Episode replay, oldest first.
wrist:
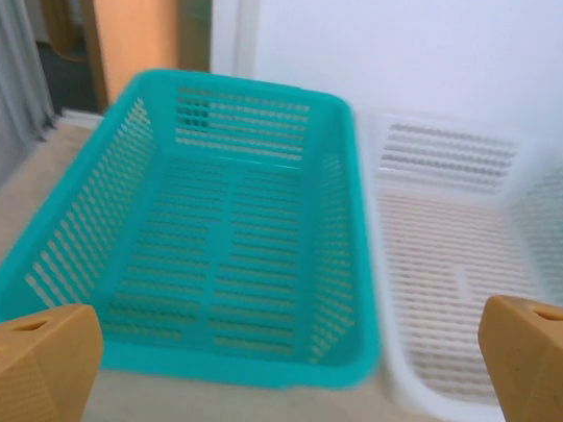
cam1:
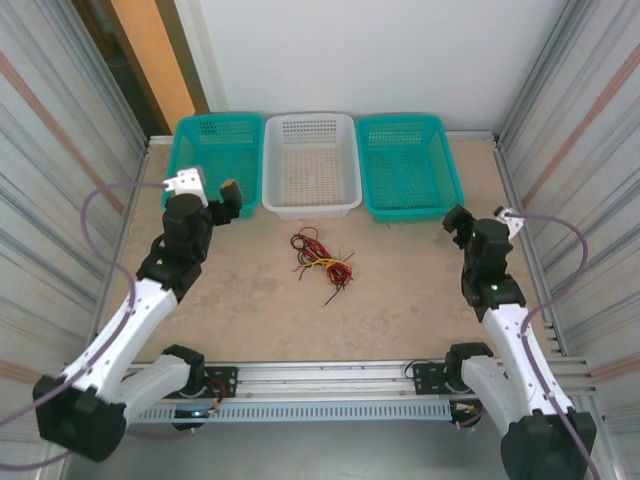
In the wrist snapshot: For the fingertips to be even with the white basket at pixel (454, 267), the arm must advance twenty-nine centimetres.
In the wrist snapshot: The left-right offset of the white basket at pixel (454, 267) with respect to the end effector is nineteen centimetres right.
